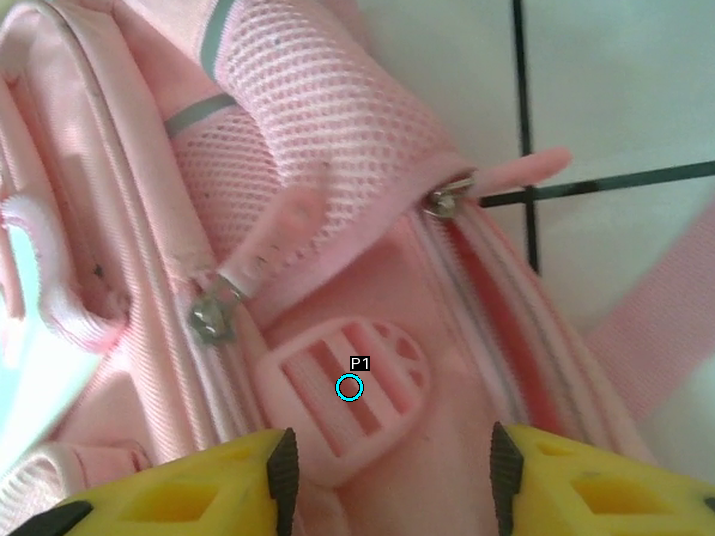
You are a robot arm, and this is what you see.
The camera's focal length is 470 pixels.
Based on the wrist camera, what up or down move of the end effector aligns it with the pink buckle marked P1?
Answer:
up 0.3cm
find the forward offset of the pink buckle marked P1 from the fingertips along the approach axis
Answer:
1.6cm
